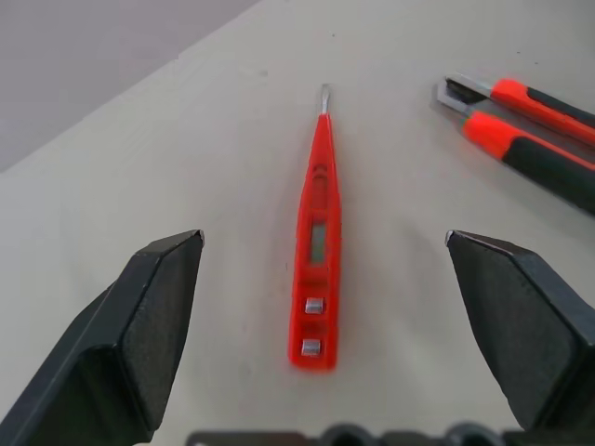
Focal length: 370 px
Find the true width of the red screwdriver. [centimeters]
1.7 cm
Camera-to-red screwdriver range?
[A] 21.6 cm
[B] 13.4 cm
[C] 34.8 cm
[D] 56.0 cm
B
